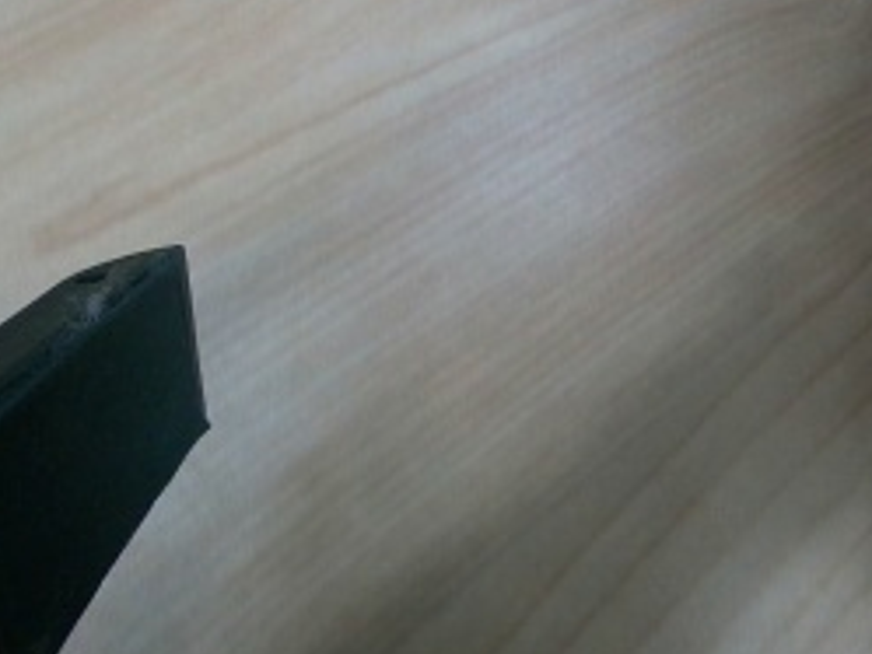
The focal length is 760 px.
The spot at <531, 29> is 0 inches above the table.
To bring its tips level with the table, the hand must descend 1 inch.
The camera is 5 inches above the table.
